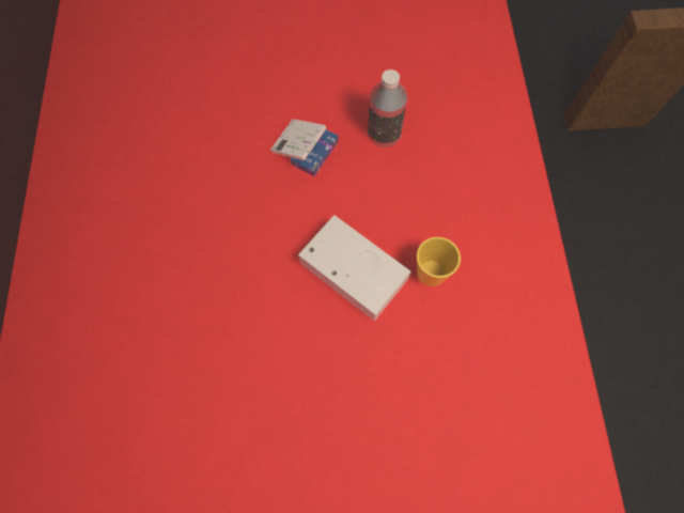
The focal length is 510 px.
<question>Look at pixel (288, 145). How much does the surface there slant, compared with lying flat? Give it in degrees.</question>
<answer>23</answer>
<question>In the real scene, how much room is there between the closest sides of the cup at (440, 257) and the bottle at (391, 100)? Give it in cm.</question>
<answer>24.0</answer>
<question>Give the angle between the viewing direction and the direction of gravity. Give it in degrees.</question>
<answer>21</answer>
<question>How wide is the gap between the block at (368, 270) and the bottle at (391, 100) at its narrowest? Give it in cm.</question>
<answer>19.3</answer>
